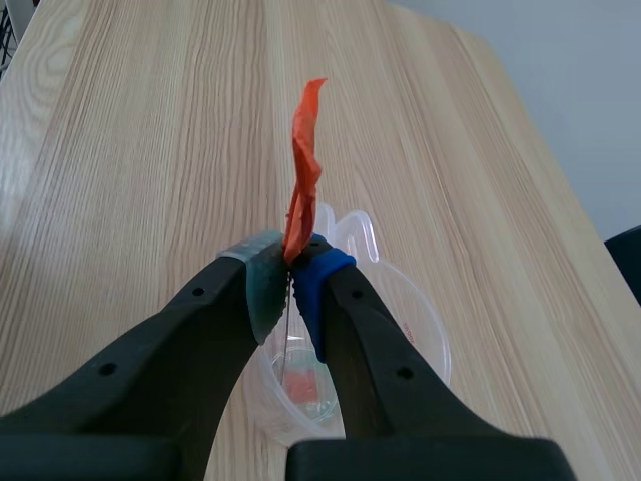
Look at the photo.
The actual distance between the spot at pixel <348, 359> and the orange tag at <305, 170> is close to 4.5 centimeters.
In camera coordinates, the plate at <293, 325> has a depth of 26.3 centimeters.
The orange tag at <305, 170> has a depth from the camera of 9.6 centimeters.
In this photo, of the spot at pixel <147, 141> and the spot at pixel <257, 327>, the more distant one is the spot at pixel <147, 141>.
Looking at the spot at pixel <134, 399> and the spot at pixel <223, 342>, the camera sits closer to the spot at pixel <134, 399>.
Looking through the camera, the spot at pixel <501, 87> is about 59.0 centimeters away.
